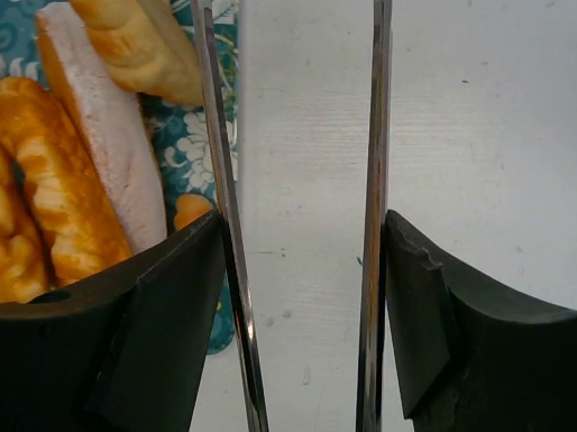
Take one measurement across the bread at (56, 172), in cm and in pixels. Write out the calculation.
True size ≈ 4.5 cm
Opposite edges: (24, 186), (90, 158)
Apparent size = √((90 - 24)² + (186 - 158)²) = 72 px
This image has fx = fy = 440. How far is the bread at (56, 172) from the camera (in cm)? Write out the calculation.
Depth = focal length × true size / apparent size = 440 × 4.5 / 72 = 27.5 cm
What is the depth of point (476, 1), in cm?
35.1
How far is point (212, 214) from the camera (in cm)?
13.4
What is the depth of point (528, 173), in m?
0.344
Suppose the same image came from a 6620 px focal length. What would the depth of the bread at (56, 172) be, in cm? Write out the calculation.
Depth = focal length × true size / apparent size = 6620 × 4.5 / 72 = 413.8 cm
